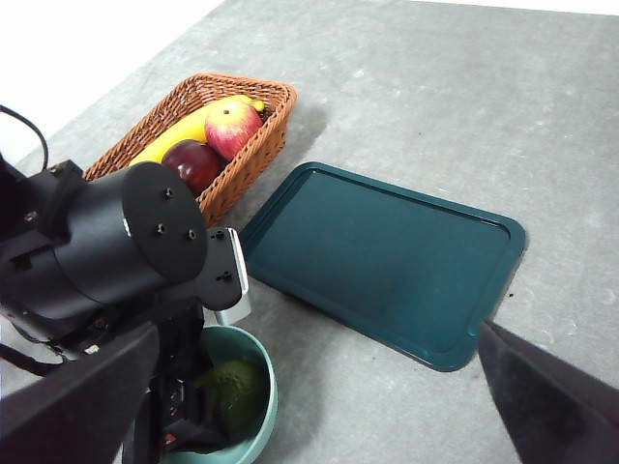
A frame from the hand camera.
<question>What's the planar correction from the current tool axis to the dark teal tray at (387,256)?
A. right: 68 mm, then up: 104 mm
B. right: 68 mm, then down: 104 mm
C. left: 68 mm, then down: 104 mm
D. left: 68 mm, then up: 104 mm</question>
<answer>B. right: 68 mm, then down: 104 mm</answer>
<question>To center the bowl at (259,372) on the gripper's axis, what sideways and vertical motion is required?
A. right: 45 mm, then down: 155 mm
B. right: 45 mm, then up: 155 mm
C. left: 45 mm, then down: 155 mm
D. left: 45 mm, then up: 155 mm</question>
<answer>C. left: 45 mm, then down: 155 mm</answer>
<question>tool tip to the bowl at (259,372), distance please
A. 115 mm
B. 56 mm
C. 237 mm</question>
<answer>C. 237 mm</answer>
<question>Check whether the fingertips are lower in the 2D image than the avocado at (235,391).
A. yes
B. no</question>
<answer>B. no</answer>
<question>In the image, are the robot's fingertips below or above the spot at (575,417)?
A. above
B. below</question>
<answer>A. above</answer>
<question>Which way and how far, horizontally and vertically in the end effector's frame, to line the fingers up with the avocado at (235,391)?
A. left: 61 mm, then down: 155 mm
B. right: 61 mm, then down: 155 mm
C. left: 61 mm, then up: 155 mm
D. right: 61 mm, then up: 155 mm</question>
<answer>A. left: 61 mm, then down: 155 mm</answer>
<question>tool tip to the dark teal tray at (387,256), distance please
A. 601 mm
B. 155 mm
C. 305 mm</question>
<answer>C. 305 mm</answer>
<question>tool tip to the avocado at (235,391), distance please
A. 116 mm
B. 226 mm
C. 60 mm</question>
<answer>B. 226 mm</answer>
